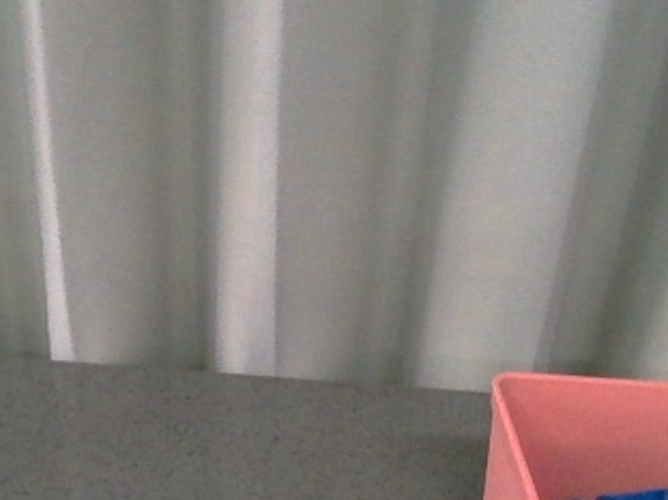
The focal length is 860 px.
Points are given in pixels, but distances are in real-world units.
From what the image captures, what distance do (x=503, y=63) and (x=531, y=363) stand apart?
23.2 centimetres

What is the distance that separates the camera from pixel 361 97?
607 mm

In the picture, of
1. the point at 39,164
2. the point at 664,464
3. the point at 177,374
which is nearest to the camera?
the point at 664,464

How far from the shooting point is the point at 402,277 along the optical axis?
0.70m

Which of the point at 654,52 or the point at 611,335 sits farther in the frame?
the point at 611,335

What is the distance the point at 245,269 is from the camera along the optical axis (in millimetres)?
646

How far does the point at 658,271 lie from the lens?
68.4 centimetres

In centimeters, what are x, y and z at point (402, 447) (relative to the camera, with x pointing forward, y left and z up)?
(60.7, -4.8, -14.0)

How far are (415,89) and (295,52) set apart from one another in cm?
10.8

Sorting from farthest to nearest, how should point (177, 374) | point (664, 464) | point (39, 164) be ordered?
point (177, 374)
point (39, 164)
point (664, 464)

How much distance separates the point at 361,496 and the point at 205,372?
0.617 feet

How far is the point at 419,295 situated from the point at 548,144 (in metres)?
0.16

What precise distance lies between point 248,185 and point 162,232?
97mm

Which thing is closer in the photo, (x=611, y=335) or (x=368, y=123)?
(x=368, y=123)

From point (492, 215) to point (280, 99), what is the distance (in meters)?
0.17

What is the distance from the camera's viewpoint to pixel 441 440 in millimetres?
619

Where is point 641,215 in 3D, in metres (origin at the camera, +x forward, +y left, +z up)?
(0.687, -0.229, 0.024)

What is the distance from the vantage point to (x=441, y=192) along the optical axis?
2.141 ft

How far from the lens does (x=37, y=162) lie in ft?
1.99

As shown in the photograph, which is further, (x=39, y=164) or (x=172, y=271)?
(x=172, y=271)

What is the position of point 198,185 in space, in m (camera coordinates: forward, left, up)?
(0.661, 0.105, 0.049)

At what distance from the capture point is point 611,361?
73.5 cm

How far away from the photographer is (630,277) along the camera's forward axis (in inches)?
27.81
